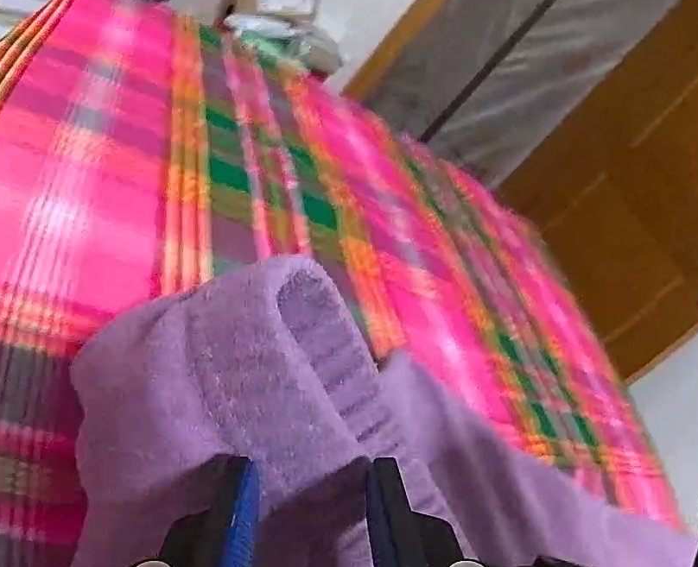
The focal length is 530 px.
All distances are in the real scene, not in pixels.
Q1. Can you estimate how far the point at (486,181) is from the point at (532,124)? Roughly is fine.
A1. About 1 ft

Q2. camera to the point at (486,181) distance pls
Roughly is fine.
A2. About 7 ft

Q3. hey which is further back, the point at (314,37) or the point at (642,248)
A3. The point at (642,248)

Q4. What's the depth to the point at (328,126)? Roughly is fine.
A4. About 2 ft

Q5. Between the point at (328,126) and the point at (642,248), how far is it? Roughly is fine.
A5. About 4 ft

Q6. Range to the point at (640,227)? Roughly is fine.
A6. About 5 ft

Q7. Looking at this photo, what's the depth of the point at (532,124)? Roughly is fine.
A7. About 6 ft

